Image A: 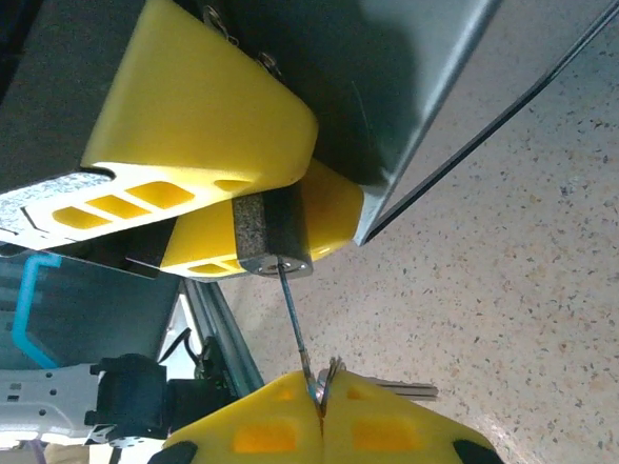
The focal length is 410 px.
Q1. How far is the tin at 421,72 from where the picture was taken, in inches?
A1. 2.3

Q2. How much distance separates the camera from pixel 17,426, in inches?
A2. 14.2

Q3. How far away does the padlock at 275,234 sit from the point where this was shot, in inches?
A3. 3.5

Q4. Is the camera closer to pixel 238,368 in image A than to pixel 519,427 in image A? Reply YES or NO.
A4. NO.

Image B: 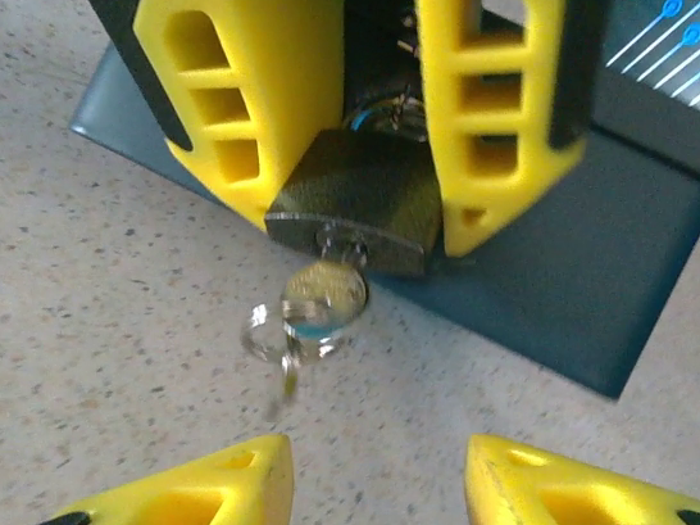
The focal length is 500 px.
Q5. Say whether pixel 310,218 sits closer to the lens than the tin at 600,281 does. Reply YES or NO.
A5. YES.

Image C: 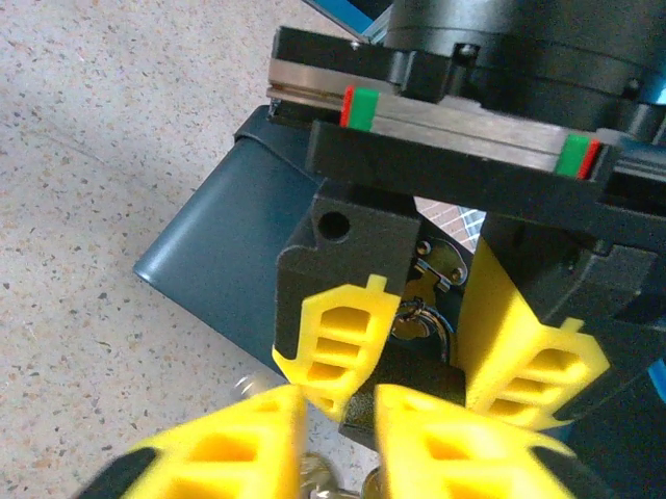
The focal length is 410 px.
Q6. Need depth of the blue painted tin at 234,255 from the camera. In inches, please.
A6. 5.2

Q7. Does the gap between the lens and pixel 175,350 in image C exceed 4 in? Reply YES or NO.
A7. YES.

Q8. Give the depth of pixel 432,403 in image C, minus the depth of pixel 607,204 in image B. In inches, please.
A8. -1.8

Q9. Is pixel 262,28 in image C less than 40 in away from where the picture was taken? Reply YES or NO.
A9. YES.

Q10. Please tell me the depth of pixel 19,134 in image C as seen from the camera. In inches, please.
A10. 8.3

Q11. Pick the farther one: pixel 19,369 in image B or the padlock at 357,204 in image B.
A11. pixel 19,369 in image B

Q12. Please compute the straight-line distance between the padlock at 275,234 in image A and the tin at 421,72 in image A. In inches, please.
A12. 1.7

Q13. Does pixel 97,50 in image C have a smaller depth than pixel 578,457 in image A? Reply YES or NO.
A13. NO.

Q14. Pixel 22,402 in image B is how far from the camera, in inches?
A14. 7.2

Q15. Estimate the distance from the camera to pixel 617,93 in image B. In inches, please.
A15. 4.8

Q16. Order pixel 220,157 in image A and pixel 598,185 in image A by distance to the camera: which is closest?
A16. pixel 220,157 in image A

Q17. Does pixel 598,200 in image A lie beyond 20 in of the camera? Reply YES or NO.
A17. NO.

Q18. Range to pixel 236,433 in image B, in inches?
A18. 8.2

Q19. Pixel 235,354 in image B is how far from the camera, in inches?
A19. 8.8

